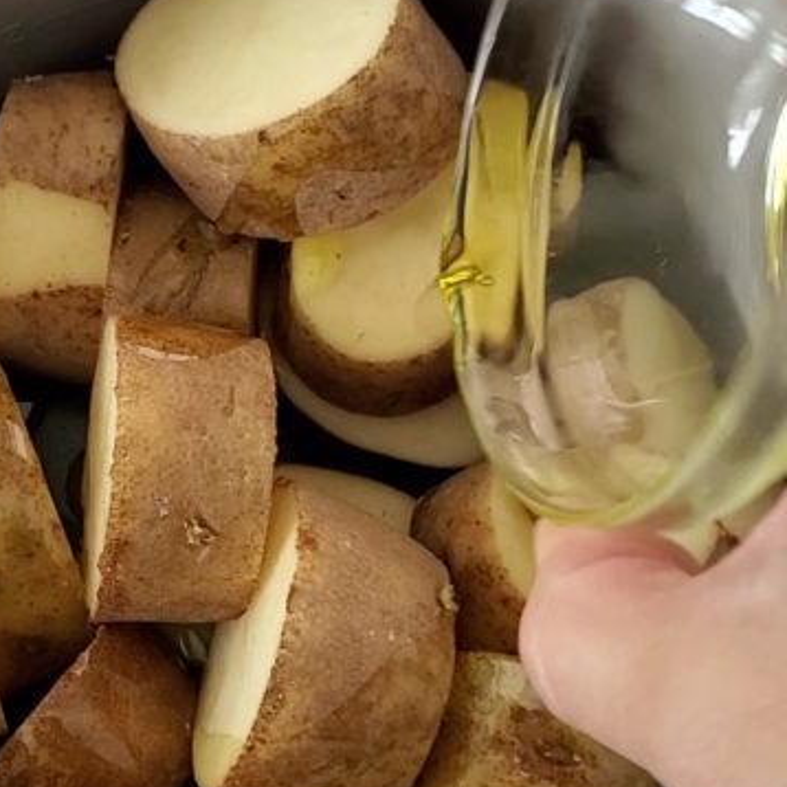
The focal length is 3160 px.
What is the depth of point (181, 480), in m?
0.577
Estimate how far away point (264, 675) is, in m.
0.567
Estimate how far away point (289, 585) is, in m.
0.569
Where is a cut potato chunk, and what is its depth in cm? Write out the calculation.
Pixel: (293, 82)
Endpoints: (122, 47), (458, 117)
Span in pixels = sqrt((458 - 122)**2 + (117 - 47)**2) = 343 px
Physical span ~ 6.4 cm
Depth = focal length * physical span / span in pixels = 3160 * 6.4 / 343 = 59.0 cm
